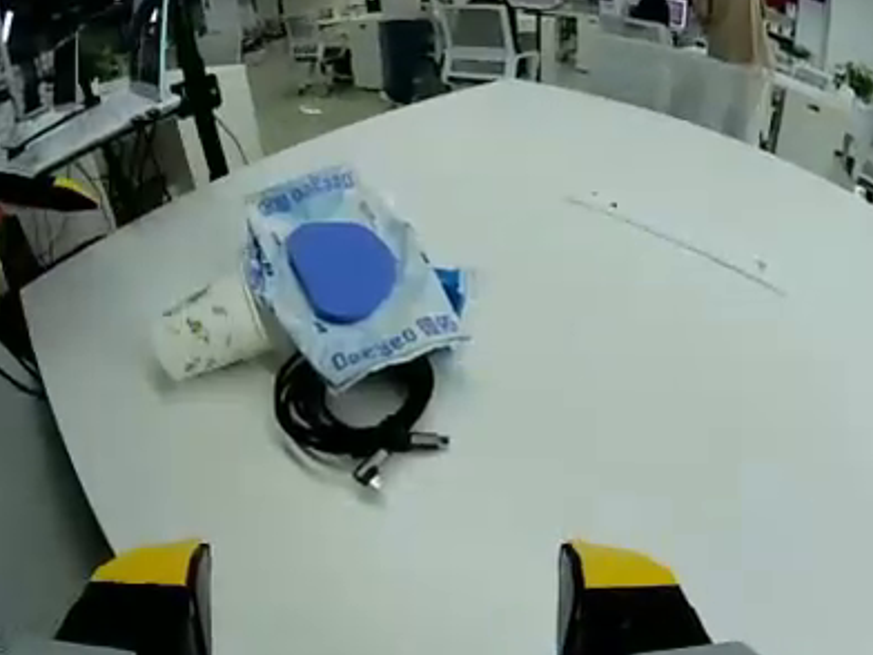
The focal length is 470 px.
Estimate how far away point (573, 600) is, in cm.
8.1
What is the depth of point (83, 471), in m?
0.289
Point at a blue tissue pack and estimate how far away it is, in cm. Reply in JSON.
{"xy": [341, 272], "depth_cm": 35.1}
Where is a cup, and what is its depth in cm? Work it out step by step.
Pixel: (212, 330)
Edges: (192, 295), (220, 366)
Span in the image = sqrt((220 - 192)^2 + (366 - 295)^2) = 76 px
Real span ≈ 5.6 cm
Distance from the camera = focal length * real span / span in the image = 470 * 5.6 / 76 = 34.6 cm
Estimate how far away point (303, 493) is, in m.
0.269
